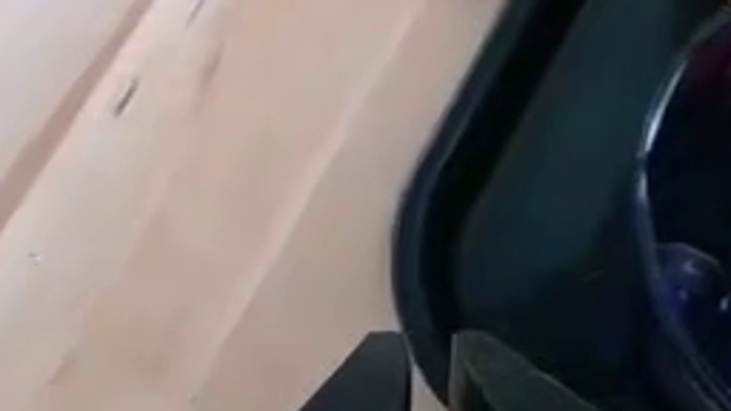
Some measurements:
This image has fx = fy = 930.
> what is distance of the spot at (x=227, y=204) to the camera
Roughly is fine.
32 cm
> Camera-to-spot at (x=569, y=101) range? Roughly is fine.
32 cm
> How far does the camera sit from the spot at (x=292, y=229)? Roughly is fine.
32 cm
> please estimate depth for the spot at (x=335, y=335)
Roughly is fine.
31 cm
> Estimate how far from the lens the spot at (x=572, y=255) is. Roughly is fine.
31 cm
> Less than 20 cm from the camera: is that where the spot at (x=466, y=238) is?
nope
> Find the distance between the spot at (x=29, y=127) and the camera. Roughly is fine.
33 cm
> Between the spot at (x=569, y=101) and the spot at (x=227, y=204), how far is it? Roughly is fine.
12 cm
